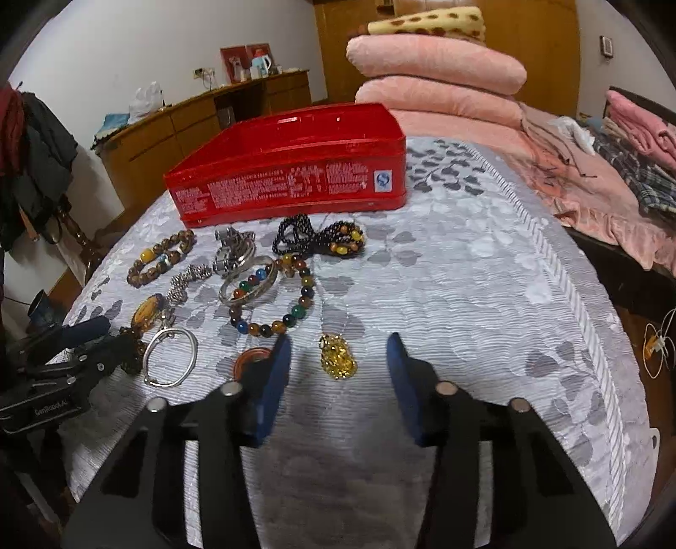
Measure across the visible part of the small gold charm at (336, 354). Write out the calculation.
True size ≈ 1.6 cm
Opposite edges: (321, 363), (348, 349)
Size in the image = √((348 - 321)² + (363 - 349)²) = 30 px
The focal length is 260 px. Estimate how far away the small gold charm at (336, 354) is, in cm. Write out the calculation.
Distance from the camera = focal length · true size / size in the image = 260 · 1.6 / 30 = 13.9 cm
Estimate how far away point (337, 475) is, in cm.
9.3
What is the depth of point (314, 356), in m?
0.141
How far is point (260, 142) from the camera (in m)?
0.391
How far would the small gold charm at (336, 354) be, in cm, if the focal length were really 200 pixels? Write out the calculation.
Distance from the camera = focal length · true size / size in the image = 200 · 1.6 / 30 = 10.7 cm
